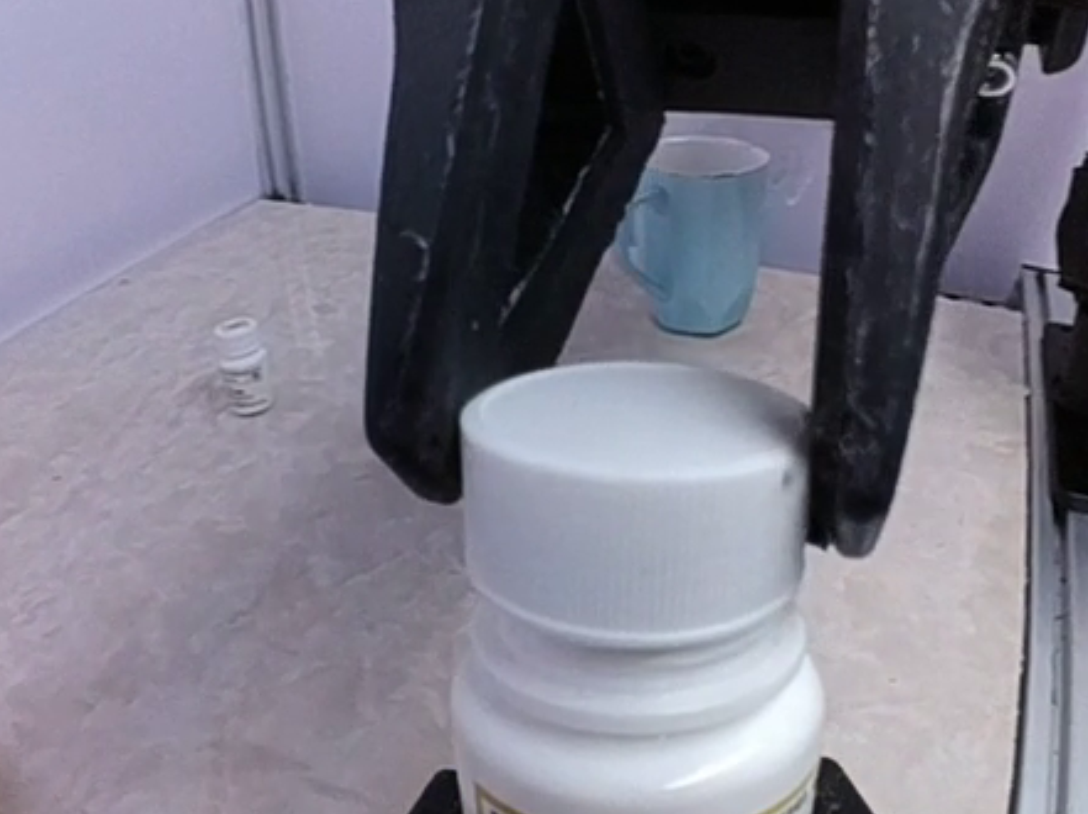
- Left or right: in which direction does the small white vial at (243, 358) need to move to be horizontally centred, with the camera kept still?
= right
- Horizontally in the photo, is the path from the small white vial to the white cap at (632, 487) to the right or to the left?
= right
- In comparison to the small white vial, how is the white bottle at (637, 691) placed relative to the camera: farther or closer?
= closer
- Looking at the gripper camera image, is the white cap at (632, 487) narrower than 5 cm? Reply YES or NO.
= YES
